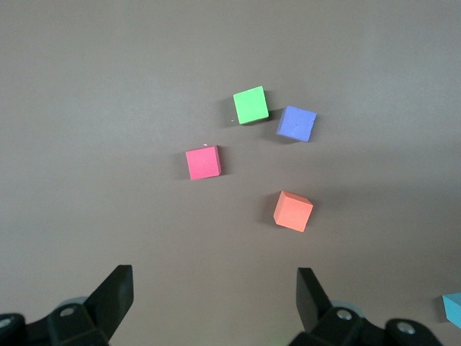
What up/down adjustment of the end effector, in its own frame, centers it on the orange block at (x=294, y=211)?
Down 4.7 centimetres.
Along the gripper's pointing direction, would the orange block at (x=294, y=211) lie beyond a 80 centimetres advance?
No.
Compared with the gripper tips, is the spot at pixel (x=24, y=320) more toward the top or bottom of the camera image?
Bottom.
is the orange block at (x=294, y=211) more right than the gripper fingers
Yes.
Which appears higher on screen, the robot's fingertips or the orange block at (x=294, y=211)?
The orange block at (x=294, y=211).
